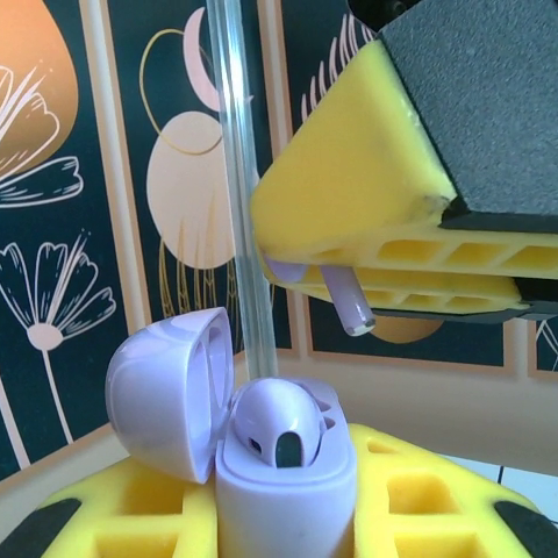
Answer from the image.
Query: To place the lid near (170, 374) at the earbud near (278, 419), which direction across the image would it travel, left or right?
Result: right
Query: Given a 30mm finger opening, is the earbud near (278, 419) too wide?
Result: no
